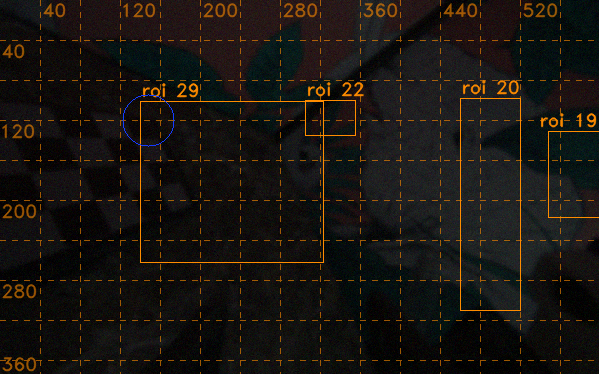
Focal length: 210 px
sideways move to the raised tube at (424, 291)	56 mm to the right.
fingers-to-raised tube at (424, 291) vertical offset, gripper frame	8 mm up.
